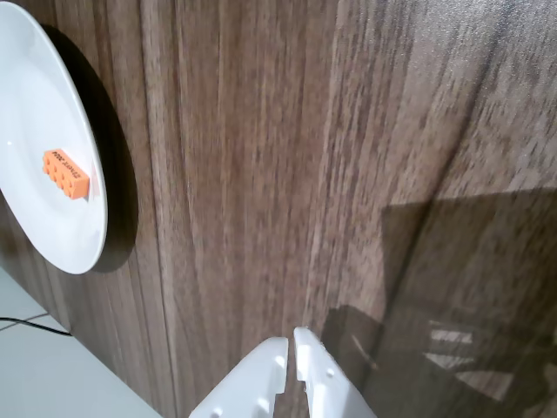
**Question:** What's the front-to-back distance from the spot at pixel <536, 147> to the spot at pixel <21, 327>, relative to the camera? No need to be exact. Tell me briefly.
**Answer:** The spot at pixel <21, 327> is farther by 34 cm.

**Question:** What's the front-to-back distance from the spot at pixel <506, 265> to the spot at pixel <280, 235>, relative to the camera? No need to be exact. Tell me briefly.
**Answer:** The spot at pixel <280, 235> is farther by 5 cm.

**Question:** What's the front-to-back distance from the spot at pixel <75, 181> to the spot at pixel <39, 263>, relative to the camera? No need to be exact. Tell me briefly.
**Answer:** The spot at pixel <39, 263> is farther by 17 cm.

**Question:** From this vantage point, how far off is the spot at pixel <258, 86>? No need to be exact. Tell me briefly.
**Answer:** It's roughly 12 cm from the lens.

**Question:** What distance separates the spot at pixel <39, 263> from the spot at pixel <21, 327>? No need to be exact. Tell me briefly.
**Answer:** Somewhere around 12 cm.

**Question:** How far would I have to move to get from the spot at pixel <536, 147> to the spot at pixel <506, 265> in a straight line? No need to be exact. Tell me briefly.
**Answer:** 4 cm

